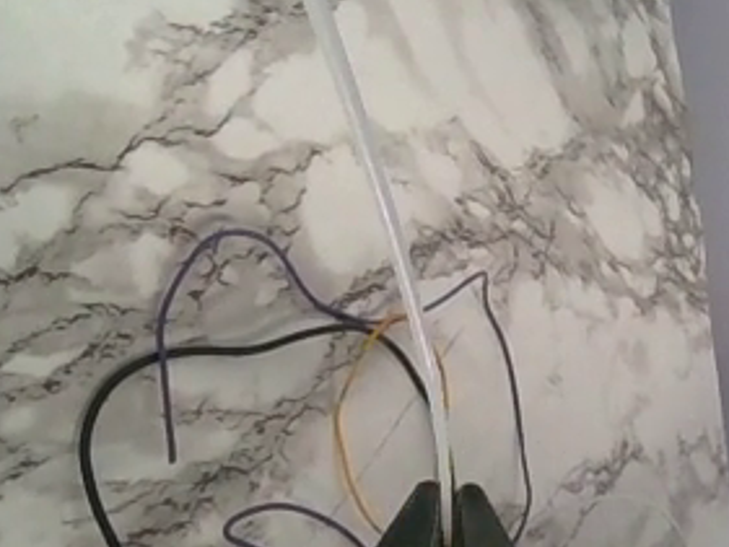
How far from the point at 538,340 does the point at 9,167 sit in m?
0.270

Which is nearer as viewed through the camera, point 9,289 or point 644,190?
point 9,289

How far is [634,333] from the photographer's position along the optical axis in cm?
55.4

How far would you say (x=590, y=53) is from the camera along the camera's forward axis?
21.79 inches

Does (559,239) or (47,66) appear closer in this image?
(47,66)

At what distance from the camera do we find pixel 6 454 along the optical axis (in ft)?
0.766

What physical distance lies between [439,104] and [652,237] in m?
0.236

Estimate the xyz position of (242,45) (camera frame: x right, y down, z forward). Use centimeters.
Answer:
(-3.6, -6.8, 32.0)

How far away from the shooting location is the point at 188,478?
0.275m

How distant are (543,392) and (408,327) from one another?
110mm

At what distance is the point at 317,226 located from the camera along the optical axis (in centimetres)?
33.8

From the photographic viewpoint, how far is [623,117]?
1.912 feet

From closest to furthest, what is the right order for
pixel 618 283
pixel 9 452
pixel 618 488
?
1. pixel 9 452
2. pixel 618 488
3. pixel 618 283

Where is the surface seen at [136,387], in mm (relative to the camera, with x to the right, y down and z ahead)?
(-58, 30, 267)

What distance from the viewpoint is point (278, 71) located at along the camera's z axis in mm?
334

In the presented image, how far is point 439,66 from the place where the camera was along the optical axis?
416 millimetres

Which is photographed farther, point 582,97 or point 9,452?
point 582,97

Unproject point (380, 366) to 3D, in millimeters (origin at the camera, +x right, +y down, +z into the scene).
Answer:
(6, 33, 356)

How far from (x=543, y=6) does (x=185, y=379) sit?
310mm

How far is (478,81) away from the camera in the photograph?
442 mm

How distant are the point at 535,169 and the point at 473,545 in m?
0.380

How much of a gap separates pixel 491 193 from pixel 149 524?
23.1cm

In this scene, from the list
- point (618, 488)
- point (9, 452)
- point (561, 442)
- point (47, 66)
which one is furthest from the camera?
point (618, 488)
